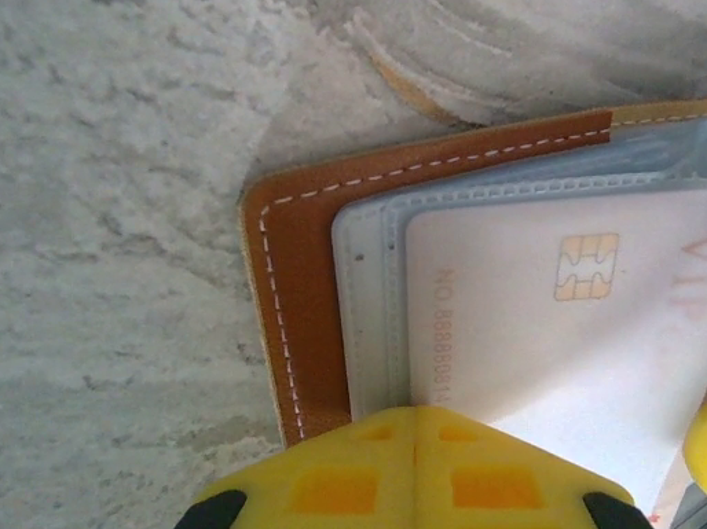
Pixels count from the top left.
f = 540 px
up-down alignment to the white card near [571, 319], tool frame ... Up 23 millimetres.
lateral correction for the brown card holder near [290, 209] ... Left 15 millimetres.
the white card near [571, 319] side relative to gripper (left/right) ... Right.
